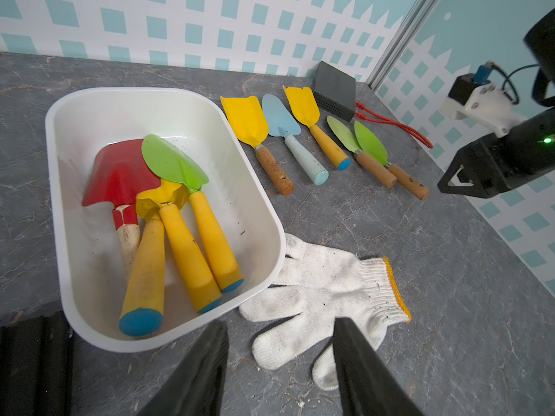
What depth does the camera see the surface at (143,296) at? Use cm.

15.9 centimeters

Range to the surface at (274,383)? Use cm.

21.5 centimeters

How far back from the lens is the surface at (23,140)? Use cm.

24.9 centimeters

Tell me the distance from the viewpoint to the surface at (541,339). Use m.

0.364 meters

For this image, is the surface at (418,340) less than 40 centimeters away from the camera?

Yes

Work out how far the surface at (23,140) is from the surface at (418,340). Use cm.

50.1 centimeters

